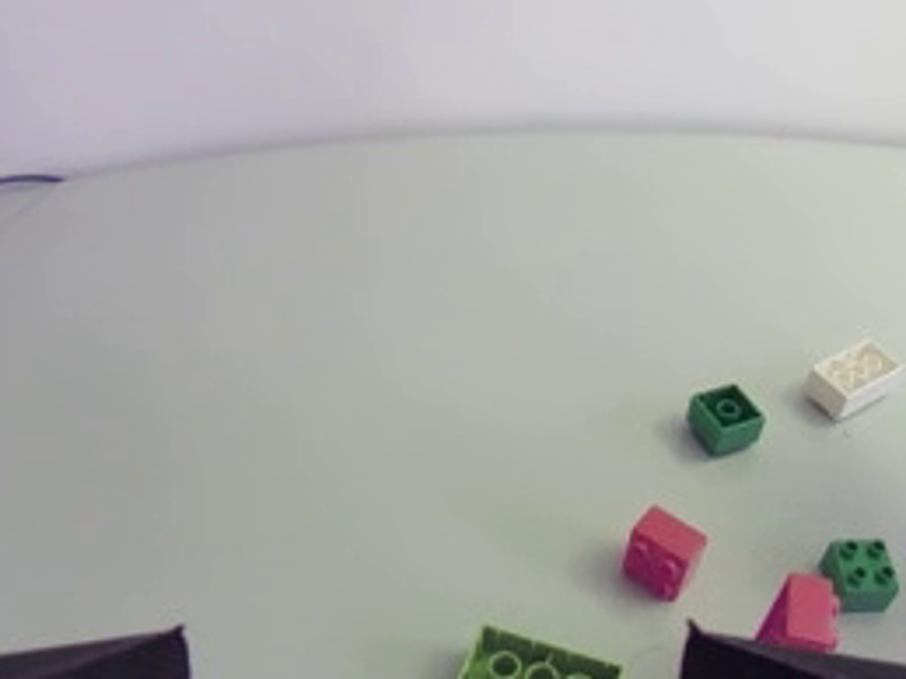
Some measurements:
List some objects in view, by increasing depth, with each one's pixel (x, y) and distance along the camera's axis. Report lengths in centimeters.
pink toy brick: [802, 614], 27.7 cm
dark green toy brick: [862, 572], 33.6 cm
pink toy brick: [662, 551], 34.3 cm
dark green toy brick: [725, 421], 41.6 cm
white toy brick: [862, 376], 43.8 cm

